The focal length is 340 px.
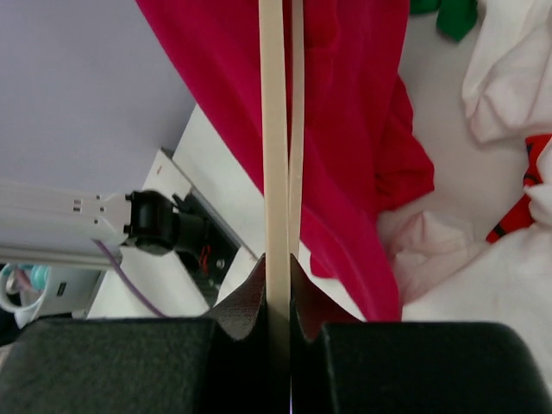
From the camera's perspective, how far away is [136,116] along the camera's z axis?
0.71 m

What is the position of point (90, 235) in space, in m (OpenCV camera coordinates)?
(-0.264, 0.031, 0.461)

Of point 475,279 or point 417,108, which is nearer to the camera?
point 475,279

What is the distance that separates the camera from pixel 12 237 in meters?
0.67

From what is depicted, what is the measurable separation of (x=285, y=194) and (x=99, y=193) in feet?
2.56

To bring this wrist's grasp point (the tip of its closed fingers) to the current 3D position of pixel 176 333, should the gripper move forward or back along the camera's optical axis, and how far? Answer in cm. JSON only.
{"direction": "back", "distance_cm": 11.6}

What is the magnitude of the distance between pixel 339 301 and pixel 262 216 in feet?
0.59

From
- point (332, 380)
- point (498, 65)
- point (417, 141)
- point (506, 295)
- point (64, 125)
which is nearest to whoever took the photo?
point (332, 380)

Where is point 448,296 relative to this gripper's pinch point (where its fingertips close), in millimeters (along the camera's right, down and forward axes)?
(118, 41, 87)

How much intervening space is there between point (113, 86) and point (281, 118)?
0.70 meters

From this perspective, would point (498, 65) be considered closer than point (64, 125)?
Yes

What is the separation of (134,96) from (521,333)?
0.73m

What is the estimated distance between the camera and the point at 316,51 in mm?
164

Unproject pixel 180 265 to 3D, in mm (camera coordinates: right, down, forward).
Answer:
(-192, 99, 638)

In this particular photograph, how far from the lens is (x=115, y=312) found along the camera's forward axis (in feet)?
2.59

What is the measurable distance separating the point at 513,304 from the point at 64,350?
0.26 metres

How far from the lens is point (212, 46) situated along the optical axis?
142 mm

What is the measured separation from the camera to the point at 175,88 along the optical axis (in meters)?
0.73

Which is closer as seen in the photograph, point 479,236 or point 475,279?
point 475,279

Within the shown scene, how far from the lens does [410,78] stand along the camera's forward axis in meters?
0.38

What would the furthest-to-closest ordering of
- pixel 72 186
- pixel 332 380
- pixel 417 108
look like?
1. pixel 72 186
2. pixel 417 108
3. pixel 332 380

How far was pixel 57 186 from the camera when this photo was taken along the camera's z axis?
2.280ft

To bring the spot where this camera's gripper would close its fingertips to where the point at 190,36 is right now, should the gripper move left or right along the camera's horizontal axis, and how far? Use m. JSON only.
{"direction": "left", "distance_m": 0.038}

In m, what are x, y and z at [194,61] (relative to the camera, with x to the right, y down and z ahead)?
(-0.038, -0.065, 0.146)

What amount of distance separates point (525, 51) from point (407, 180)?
0.14 meters

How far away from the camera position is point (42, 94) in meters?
0.61

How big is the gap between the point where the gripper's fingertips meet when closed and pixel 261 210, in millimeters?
367
